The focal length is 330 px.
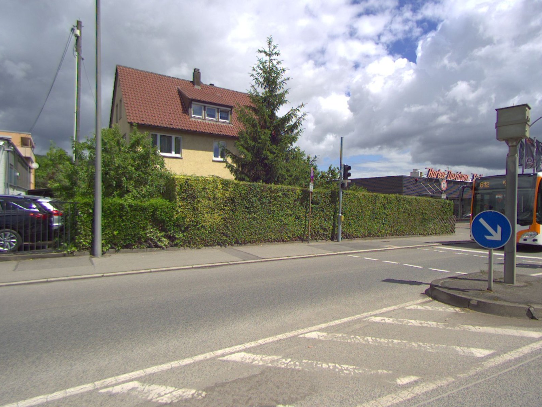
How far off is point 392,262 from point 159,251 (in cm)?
657

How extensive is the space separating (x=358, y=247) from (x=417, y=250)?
2.00m

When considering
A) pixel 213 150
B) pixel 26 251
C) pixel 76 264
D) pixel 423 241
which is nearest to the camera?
pixel 76 264

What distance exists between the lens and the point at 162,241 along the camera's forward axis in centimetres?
1010

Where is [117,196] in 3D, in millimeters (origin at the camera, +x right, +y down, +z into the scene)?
(-4355, -192, 9476)

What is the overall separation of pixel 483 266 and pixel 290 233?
6.67 meters

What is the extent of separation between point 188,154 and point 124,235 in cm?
1503

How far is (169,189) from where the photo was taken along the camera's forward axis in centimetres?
1033

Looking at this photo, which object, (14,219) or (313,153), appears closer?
(14,219)

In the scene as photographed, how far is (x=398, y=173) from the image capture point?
101 feet

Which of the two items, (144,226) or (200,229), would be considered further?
(200,229)

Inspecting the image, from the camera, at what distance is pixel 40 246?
30.8 feet

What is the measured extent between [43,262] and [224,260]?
418cm

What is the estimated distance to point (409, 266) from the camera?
852 cm

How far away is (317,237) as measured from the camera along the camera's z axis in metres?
13.7

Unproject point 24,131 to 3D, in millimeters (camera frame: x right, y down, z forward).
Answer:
(-33998, -9585, 45939)

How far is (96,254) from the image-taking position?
874 centimetres

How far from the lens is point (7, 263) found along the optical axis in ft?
24.5

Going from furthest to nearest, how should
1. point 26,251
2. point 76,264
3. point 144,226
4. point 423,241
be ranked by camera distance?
point 423,241, point 144,226, point 26,251, point 76,264

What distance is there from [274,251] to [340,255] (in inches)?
78.7

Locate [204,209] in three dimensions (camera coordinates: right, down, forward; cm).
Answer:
(-216, 20, 1080)

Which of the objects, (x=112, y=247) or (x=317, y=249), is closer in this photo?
(x=112, y=247)

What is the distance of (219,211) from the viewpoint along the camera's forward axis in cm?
1102
